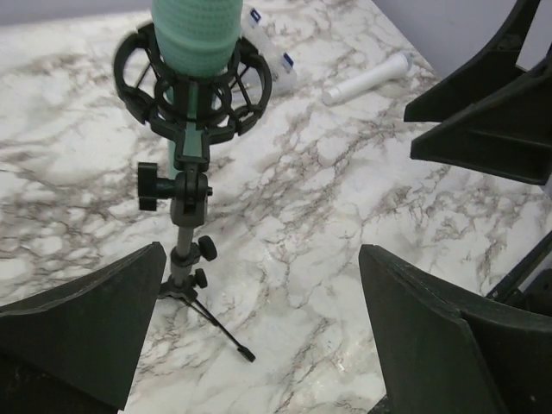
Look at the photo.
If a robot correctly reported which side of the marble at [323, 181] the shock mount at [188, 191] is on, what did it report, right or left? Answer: Left.
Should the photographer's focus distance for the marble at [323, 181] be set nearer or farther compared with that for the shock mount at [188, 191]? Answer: Farther.
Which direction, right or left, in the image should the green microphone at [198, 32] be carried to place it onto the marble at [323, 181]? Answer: Right.
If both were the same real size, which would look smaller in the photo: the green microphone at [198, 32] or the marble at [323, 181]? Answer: The marble.
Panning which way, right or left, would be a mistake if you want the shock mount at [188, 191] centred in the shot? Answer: Right.
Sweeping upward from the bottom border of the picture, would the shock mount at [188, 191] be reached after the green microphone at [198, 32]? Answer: No.
